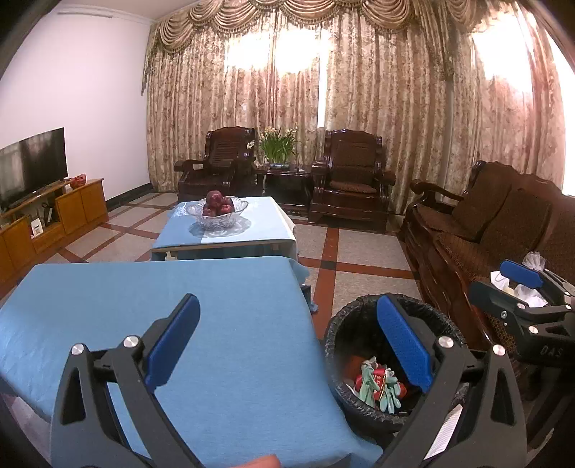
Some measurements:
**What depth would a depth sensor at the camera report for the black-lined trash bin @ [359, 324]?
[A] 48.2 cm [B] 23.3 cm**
A

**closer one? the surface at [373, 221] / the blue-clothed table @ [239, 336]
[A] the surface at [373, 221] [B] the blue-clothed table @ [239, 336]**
B

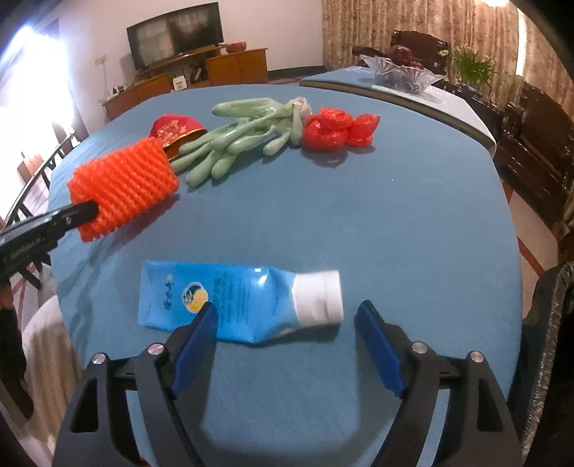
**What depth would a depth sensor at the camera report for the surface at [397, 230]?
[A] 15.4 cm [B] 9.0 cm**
A

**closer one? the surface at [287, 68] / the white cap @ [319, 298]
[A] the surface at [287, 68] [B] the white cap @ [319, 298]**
B

